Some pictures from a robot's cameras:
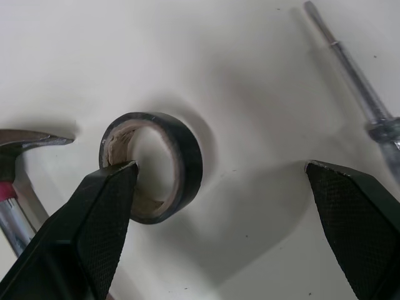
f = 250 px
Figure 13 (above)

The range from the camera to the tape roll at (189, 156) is 9.0 cm.
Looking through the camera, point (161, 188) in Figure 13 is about 10.5 cm away.
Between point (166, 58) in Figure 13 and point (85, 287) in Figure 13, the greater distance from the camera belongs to point (166, 58) in Figure 13.
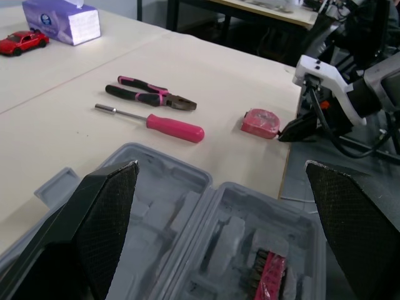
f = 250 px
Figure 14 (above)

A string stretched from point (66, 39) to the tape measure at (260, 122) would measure 45.5 cm.
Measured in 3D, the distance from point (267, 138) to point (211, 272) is 24.4 cm.
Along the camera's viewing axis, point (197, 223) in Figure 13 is 10.2 cm out.
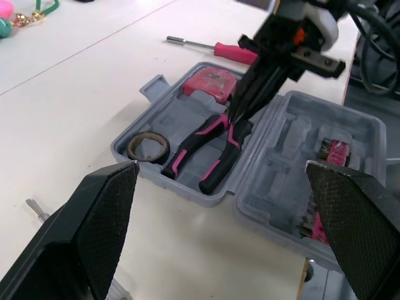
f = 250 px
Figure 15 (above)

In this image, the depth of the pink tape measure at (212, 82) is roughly 32.1 cm.
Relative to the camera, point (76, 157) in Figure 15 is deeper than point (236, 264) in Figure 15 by 5.7 cm.
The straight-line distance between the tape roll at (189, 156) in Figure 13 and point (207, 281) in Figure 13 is 5.4 cm.
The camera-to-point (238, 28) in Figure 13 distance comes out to 10.4 cm.
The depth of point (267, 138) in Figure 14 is 40.0 cm.
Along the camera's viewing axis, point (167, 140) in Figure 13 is 8.5 cm out.
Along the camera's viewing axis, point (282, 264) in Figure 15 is 19.5 cm out.
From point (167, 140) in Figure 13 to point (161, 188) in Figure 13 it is 2.8 cm.
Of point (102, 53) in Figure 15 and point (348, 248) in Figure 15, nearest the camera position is point (348, 248) in Figure 15.
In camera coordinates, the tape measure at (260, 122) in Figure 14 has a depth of 40.5 cm.
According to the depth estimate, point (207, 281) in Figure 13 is 10.1 cm from the camera.
